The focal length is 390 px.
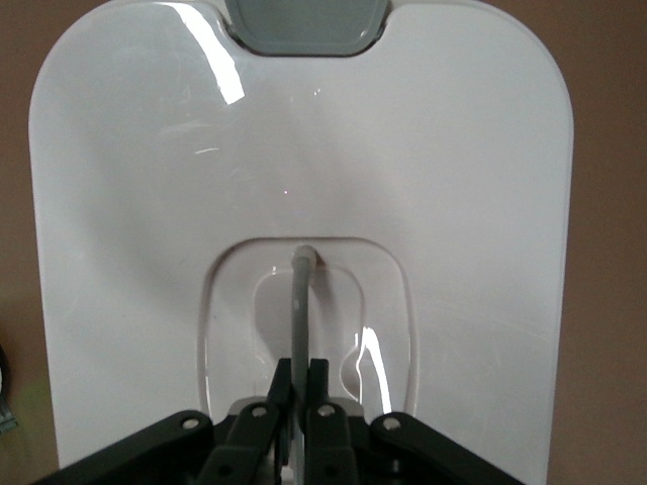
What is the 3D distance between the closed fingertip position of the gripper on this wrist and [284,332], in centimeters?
2.7

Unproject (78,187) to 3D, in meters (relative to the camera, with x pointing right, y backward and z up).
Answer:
(-0.102, -0.159, 0.024)

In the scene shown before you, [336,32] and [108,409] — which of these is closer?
[336,32]

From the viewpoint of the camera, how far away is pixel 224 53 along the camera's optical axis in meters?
0.15

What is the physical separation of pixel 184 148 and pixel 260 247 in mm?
51

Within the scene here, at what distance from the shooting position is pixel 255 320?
0.17 metres

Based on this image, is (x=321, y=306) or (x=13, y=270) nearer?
(x=321, y=306)

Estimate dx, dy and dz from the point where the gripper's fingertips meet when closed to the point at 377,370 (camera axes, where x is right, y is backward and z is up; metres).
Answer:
(0.033, -0.012, 0.007)

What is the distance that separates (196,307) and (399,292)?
8.9 centimetres

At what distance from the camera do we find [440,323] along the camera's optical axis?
0.17m

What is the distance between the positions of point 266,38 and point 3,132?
1.642 feet

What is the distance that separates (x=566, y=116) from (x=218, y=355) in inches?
7.13

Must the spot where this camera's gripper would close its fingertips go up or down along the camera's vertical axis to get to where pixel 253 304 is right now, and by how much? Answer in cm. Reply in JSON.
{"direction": "up", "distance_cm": 3.7}

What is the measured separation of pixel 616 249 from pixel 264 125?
375 mm

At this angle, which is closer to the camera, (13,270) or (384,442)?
(384,442)

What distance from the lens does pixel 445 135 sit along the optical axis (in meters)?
0.16

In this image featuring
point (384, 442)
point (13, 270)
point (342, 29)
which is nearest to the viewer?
point (384, 442)

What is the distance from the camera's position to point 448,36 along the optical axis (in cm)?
15.5

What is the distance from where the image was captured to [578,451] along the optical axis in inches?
16.13

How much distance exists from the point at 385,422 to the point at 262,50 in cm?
14.0

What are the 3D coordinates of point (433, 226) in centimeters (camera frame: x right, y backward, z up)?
(4.5, -16.7, 0.9)

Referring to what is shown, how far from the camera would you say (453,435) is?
17.8 centimetres

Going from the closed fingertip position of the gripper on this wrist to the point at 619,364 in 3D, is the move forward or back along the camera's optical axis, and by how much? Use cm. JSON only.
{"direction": "forward", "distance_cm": 22.4}

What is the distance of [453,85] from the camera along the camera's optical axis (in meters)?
0.16

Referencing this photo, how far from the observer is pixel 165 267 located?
0.546 ft

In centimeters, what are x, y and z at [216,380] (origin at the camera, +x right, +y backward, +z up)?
(-5.0, -17.6, -6.0)

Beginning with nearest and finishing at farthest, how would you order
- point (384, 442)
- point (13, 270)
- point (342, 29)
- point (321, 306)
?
point (384, 442) < point (342, 29) < point (321, 306) < point (13, 270)
